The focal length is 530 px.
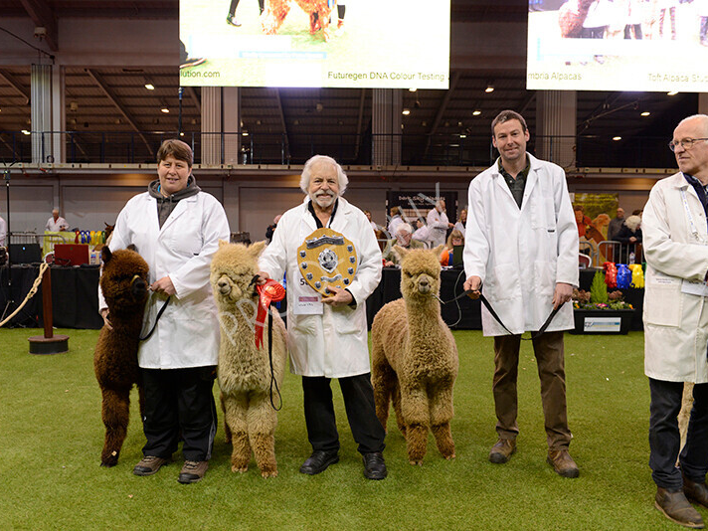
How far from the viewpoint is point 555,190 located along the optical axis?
3054mm

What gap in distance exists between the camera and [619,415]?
4.01 meters

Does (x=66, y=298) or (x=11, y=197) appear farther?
(x=11, y=197)

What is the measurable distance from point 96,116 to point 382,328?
81.4 ft

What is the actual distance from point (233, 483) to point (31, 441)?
156 centimetres

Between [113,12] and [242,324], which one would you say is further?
[113,12]

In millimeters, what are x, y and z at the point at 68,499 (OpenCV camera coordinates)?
(-1425, 1167, 2600)

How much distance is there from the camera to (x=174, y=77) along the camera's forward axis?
18.5m

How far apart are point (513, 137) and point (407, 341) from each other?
4.27 feet

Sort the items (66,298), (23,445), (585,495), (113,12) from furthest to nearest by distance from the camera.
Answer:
(113,12), (66,298), (23,445), (585,495)

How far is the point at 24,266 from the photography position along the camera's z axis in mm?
7587

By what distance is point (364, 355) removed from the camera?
2.95m

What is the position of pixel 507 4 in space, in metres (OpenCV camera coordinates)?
(4.39, -7.47, 15.33)

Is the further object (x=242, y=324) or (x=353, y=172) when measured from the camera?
(x=353, y=172)

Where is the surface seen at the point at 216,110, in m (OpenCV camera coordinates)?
(-4.16, -4.67, 15.89)

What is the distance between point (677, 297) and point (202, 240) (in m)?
2.38

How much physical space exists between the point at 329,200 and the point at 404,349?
0.98m

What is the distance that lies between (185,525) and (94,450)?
1.20 m

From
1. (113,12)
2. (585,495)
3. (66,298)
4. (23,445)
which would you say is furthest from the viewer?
(113,12)

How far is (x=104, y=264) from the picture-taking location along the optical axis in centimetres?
283

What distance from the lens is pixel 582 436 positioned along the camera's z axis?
3.57 meters

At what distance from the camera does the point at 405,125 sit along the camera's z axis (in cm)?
2583

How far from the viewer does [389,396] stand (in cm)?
358
